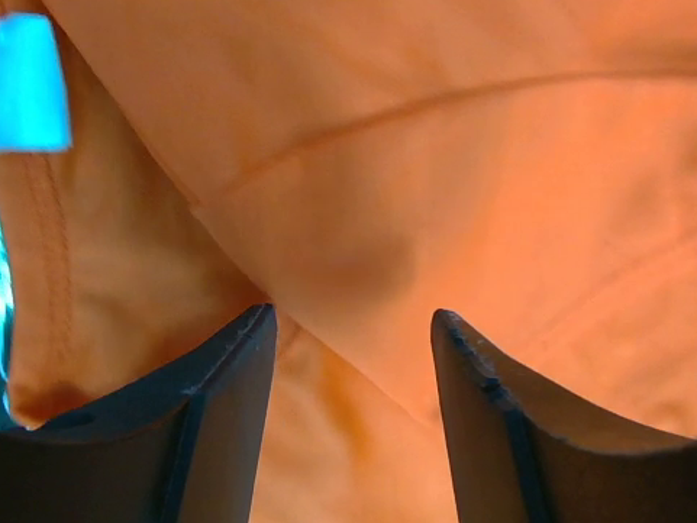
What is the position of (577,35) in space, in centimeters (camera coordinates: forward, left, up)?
(16.5, -6.8, 6.7)

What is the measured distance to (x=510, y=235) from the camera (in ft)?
0.62

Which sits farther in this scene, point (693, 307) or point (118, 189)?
point (693, 307)

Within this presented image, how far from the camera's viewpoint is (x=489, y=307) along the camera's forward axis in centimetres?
19.9

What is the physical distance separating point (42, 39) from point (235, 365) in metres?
0.07

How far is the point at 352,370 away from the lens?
0.19 meters

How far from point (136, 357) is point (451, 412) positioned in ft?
0.29

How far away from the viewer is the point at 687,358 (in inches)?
10.20

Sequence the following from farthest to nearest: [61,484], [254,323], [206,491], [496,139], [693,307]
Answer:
[693,307], [496,139], [254,323], [206,491], [61,484]

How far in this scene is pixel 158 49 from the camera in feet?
0.42

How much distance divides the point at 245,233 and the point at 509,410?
3.65 inches

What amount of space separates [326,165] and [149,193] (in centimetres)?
4.6

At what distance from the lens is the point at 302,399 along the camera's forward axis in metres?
0.19

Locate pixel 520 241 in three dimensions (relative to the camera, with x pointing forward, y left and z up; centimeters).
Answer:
(19.0, -5.9, 0.7)

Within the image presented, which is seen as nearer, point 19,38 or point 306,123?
point 19,38

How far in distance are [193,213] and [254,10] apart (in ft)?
0.17

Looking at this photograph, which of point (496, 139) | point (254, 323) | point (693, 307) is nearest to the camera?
point (254, 323)

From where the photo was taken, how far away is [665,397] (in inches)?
10.49

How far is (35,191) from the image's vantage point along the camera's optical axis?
13.2 cm

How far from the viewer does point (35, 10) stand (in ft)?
0.38

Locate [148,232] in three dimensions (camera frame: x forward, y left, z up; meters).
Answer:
(0.145, 0.051, 0.007)

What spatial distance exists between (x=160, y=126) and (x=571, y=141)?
125 mm

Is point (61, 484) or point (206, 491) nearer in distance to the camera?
point (61, 484)
